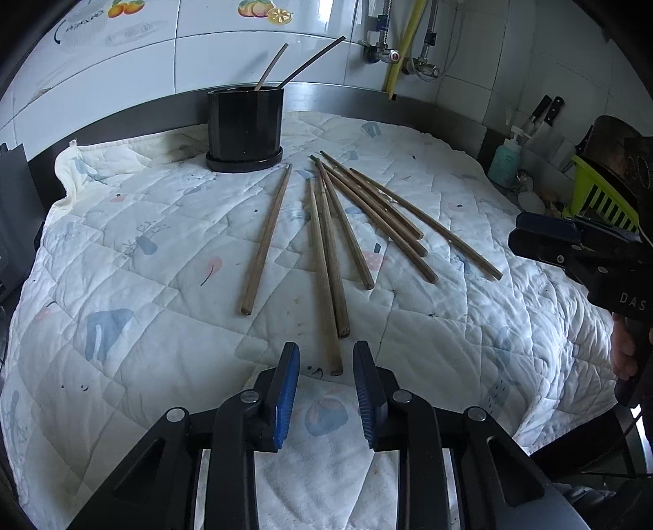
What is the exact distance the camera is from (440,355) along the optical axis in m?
0.15

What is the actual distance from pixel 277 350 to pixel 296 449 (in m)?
0.06

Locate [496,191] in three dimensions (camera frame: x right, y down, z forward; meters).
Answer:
(0.347, -0.188, 0.404)

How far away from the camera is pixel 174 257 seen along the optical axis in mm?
177

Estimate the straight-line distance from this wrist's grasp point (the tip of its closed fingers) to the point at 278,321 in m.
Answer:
0.04

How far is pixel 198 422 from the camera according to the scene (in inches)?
2.48

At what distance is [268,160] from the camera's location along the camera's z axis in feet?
0.98

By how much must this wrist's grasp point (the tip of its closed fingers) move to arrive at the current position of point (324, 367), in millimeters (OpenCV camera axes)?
(-1, 13, 5)

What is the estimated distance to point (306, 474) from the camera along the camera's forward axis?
9.5cm

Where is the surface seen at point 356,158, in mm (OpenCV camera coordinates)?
(48, -200, 367)

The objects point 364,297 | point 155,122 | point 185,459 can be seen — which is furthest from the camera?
point 155,122

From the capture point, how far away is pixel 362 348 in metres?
0.11

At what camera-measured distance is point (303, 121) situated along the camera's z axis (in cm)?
39.5

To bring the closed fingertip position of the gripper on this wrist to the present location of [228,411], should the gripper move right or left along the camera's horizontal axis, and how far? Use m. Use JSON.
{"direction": "left", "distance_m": 0.030}

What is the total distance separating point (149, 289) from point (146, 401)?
3.35 inches

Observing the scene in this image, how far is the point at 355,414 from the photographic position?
11.9 cm

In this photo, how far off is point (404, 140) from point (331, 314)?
1.632ft

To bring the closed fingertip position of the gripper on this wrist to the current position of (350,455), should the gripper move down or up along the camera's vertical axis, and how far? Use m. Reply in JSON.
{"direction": "down", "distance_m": 0.051}

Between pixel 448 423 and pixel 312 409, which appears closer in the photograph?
pixel 448 423

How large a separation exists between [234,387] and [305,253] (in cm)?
11.7

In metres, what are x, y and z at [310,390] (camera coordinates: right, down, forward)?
(-0.009, 0.057, 0.125)

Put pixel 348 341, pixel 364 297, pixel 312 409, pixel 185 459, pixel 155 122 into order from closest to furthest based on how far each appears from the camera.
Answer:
pixel 185 459 → pixel 312 409 → pixel 348 341 → pixel 364 297 → pixel 155 122

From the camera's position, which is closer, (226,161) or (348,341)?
(348,341)

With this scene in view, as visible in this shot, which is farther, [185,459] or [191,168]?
[191,168]

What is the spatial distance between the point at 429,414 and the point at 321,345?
0.09 metres

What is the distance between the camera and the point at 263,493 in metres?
0.08

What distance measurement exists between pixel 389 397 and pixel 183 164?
1.286ft
